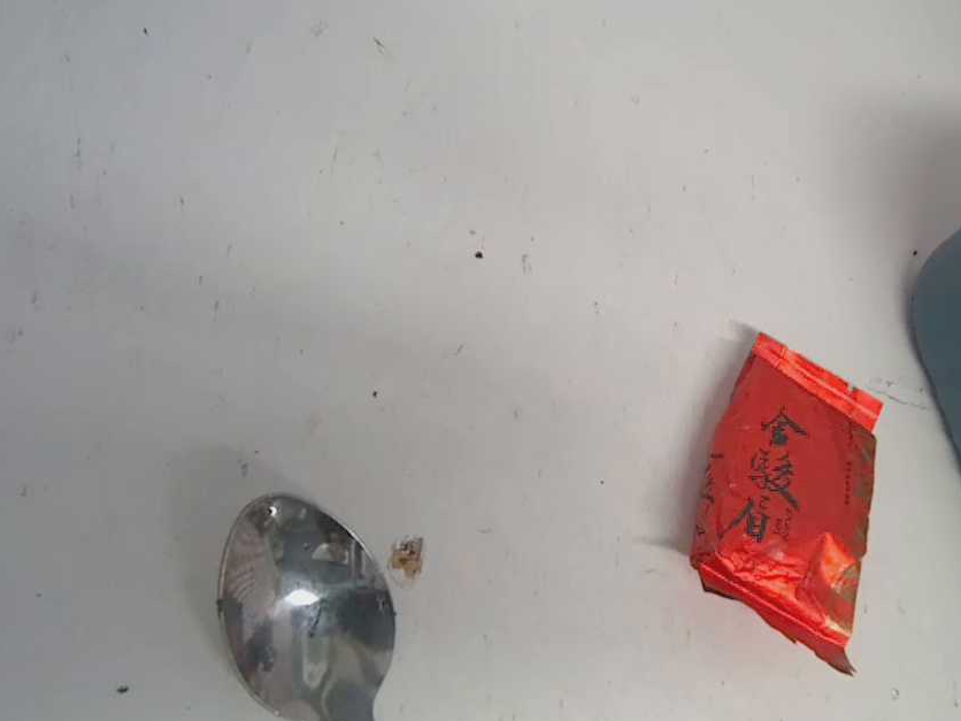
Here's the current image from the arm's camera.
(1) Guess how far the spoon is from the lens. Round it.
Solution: about 7 in
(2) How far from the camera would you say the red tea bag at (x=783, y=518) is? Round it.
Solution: about 9 in
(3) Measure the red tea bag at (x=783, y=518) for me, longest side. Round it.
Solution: about 3 in
